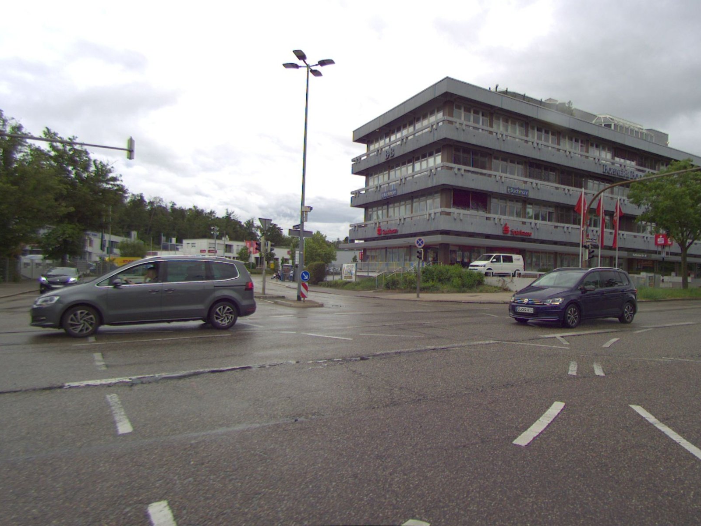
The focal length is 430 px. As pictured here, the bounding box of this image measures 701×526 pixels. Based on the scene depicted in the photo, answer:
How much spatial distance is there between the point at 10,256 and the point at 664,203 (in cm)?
4576

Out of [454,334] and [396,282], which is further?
[396,282]

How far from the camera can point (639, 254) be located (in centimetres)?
5342

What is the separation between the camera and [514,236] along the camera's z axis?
4336 centimetres

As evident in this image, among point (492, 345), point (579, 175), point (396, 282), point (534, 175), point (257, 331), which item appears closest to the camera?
point (492, 345)

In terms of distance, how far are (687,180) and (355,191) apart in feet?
104

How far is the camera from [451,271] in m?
30.7

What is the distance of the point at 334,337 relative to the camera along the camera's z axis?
8.99 metres

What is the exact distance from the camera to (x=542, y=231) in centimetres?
4326

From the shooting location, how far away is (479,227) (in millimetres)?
39304

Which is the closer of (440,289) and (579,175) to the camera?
(440,289)

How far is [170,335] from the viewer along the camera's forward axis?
30.4 feet

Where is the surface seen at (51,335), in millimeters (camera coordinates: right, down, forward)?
(-6153, 1453, 9143)

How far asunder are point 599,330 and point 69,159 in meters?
46.6

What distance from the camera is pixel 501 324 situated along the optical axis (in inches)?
447

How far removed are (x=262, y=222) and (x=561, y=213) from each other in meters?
36.1

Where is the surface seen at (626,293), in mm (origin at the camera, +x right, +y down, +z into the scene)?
(8359, 897, 12730)

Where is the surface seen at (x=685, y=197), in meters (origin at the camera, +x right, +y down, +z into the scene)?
(22.44, -4.25, 28.06)

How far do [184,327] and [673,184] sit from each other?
115ft

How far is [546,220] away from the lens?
1711 inches

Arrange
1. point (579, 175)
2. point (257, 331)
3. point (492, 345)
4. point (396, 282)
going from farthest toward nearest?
point (579, 175) → point (396, 282) → point (257, 331) → point (492, 345)

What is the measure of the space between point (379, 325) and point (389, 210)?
37.9 m
